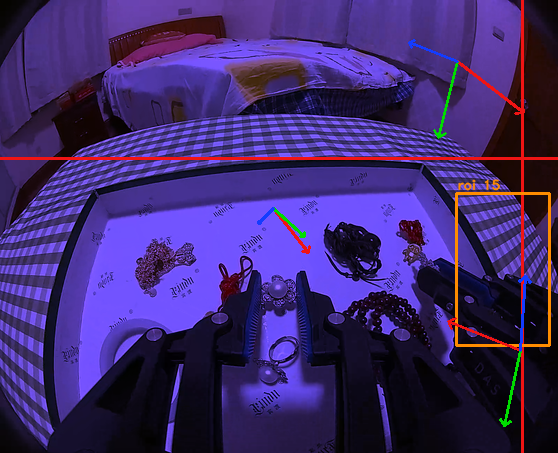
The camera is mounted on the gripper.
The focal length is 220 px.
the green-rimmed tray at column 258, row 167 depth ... 6.5 inches
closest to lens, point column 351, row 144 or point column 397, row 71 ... point column 351, row 144
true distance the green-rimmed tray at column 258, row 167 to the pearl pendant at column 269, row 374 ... 5.7 inches
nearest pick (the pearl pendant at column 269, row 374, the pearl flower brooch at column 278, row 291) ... the pearl pendant
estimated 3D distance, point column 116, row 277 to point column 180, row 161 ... 7.0 inches
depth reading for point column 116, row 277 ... 5.1 inches
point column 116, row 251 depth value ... 5.6 inches
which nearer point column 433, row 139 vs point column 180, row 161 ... point column 180, row 161
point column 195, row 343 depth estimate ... 2.4 inches
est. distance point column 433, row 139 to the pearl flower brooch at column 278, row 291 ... 19.1 inches
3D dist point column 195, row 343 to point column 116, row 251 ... 5.4 inches
